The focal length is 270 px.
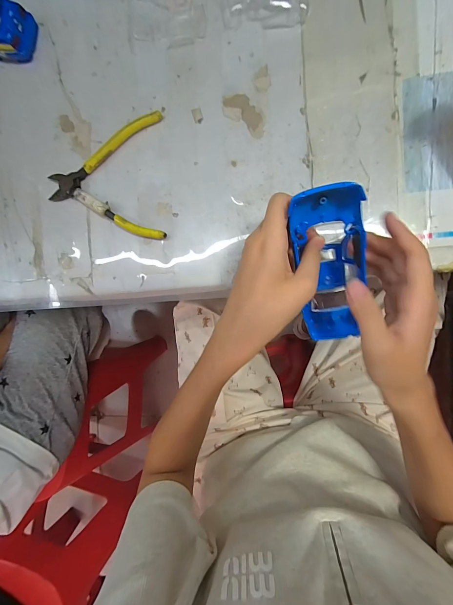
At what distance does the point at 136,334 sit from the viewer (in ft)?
3.69

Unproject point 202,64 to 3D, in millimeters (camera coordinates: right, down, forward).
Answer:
(-26, -254, 292)

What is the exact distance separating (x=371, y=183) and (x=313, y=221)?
0.338 ft

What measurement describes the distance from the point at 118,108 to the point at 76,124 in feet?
0.18

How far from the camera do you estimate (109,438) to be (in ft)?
3.86

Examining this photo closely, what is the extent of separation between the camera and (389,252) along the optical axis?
224mm

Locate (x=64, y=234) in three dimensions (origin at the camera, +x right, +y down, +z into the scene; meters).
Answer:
(-0.190, -0.080, 0.320)

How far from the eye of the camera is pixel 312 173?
0.28 metres

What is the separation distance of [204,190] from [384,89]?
0.652ft

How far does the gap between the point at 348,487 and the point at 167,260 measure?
35.7 centimetres

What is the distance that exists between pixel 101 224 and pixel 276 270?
0.722 ft

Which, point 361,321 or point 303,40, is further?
point 303,40

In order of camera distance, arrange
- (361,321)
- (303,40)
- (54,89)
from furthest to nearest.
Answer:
1. (54,89)
2. (303,40)
3. (361,321)

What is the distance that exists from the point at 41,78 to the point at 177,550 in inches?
20.53

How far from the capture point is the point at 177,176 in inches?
11.77

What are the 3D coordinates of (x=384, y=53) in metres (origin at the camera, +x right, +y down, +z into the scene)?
(0.152, -0.239, 0.262)

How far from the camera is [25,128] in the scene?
0.33 meters

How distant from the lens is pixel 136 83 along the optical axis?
1.002ft

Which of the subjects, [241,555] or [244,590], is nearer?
[244,590]

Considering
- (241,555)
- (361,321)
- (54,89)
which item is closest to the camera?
(361,321)

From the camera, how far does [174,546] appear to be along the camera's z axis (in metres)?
0.24

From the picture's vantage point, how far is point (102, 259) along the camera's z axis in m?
0.32

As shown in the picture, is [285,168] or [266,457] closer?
[285,168]
